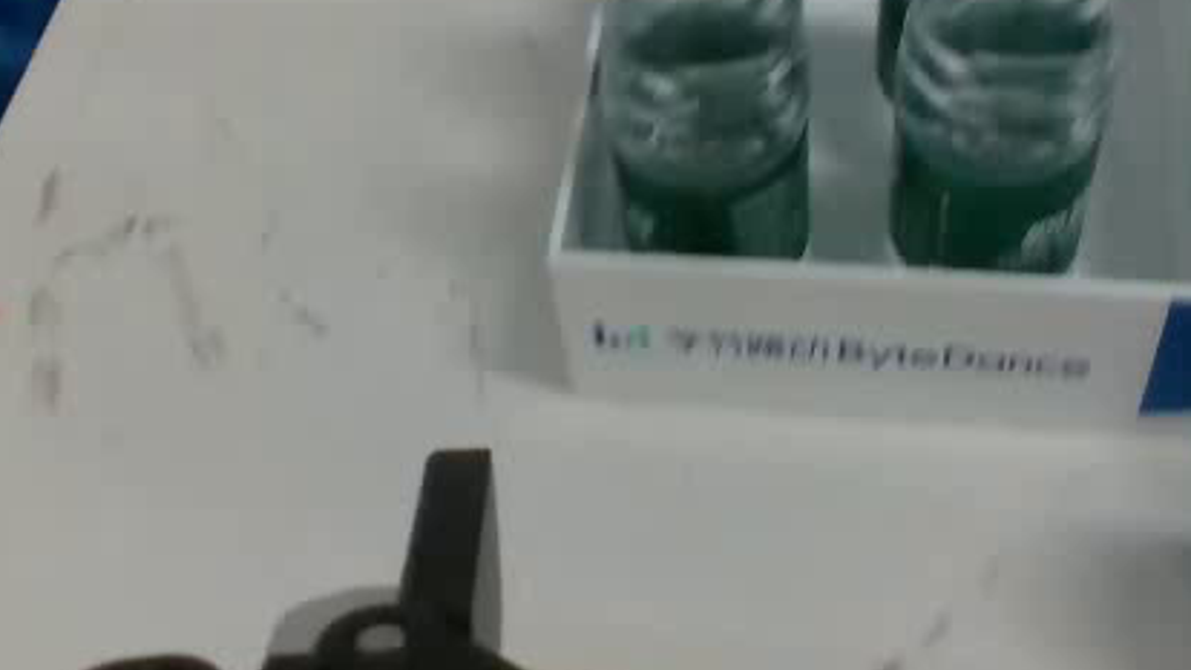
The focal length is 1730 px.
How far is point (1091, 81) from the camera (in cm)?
46.3
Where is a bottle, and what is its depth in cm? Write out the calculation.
Pixel: (1008, 33)
Edge pixels: (905, 40), (1115, 46)
Apparent span = sqrt((1115 - 905)^2 + (46 - 40)^2) = 210 px
Actual span: about 5.4 cm
Distance = focal length * actual span / apparent span = 1730 * 5.4 / 210 = 44.5 cm
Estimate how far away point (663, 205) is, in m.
0.509
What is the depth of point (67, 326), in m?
0.618
